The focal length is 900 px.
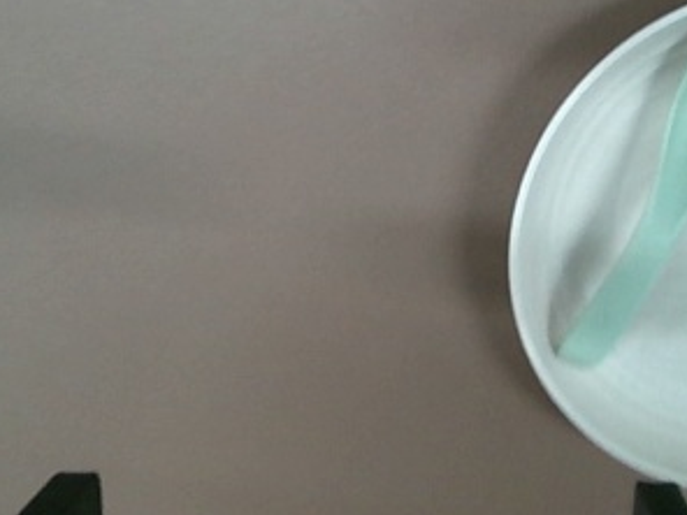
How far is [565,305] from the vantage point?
14.00 inches

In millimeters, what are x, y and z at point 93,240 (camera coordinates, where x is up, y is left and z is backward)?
(8, 99, -372)

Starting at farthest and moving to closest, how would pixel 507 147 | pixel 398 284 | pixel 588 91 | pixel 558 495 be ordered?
pixel 558 495, pixel 398 284, pixel 507 147, pixel 588 91

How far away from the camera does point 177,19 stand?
339 millimetres

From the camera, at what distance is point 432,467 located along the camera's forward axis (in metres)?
0.389

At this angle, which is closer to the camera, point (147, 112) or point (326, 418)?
point (147, 112)

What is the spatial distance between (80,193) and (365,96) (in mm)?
121

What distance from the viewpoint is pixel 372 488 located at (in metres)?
0.395

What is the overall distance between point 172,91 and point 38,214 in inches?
3.01

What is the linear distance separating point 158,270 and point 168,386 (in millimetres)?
52

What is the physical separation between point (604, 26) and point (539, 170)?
59 mm

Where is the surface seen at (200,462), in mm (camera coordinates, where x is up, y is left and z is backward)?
(-88, 60, -400)

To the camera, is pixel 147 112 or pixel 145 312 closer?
pixel 147 112

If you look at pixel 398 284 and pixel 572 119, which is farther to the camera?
pixel 398 284

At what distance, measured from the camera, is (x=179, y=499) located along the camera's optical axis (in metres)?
0.407

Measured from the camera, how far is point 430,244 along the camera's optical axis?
0.357m

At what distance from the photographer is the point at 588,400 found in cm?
35.4

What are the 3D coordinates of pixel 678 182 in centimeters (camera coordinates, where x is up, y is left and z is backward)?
(2.8, -12.5, -32.4)

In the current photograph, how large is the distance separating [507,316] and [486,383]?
0.101 feet

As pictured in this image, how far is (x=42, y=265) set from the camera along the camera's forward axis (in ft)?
1.240

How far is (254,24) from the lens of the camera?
336 mm

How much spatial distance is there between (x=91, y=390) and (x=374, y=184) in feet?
0.496

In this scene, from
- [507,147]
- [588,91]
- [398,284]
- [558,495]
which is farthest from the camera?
[558,495]
